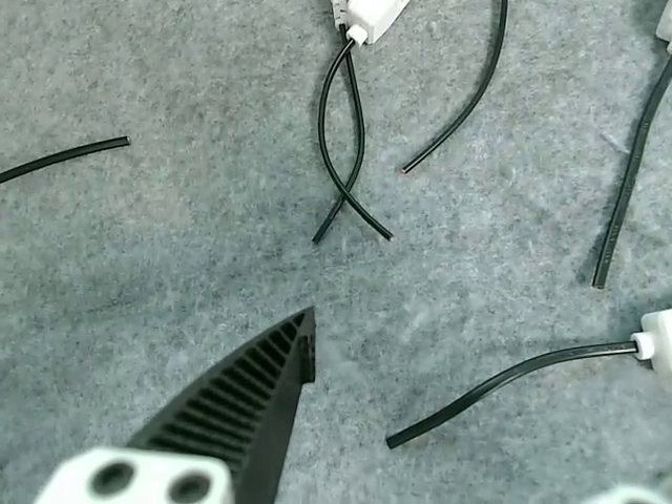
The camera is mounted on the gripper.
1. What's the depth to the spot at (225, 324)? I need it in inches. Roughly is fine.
About 10 inches
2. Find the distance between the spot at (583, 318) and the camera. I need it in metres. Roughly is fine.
About 0.22 metres
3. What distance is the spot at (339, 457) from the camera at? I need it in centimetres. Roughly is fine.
About 22 centimetres
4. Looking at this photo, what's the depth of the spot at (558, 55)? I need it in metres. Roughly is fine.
About 0.25 metres
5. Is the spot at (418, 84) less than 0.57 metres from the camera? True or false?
True
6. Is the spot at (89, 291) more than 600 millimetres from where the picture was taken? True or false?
False
